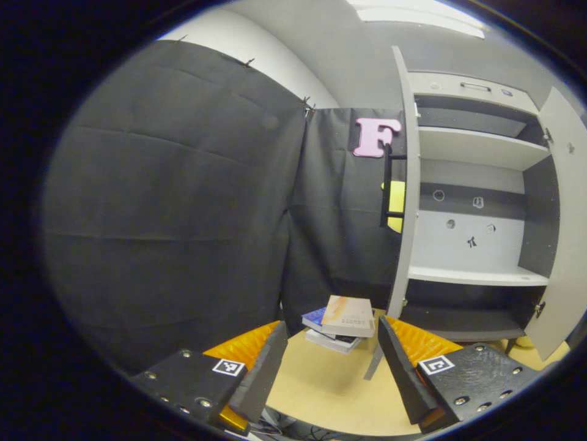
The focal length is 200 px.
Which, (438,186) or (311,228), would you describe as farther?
(311,228)

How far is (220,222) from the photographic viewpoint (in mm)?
824

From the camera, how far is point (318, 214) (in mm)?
1090

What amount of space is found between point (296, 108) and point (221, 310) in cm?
145.0

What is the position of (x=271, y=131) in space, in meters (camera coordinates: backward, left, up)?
(-1.007, 0.144, 0.566)

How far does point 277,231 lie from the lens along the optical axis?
1.106 m

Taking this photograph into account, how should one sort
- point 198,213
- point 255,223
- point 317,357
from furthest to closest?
point 255,223, point 198,213, point 317,357

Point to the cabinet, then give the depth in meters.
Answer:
(472, 201), 0.456 meters

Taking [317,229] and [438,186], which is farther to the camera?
[317,229]

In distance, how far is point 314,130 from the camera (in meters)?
1.193

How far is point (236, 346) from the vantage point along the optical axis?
0.098 meters

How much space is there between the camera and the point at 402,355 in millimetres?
71

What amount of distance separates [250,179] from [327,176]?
0.445m

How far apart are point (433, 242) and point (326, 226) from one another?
60.5 cm

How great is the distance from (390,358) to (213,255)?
0.832 meters

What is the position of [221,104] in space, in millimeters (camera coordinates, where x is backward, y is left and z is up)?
(-724, 368, 608)

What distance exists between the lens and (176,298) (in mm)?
647

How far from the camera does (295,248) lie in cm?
113.1

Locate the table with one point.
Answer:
(326, 392)
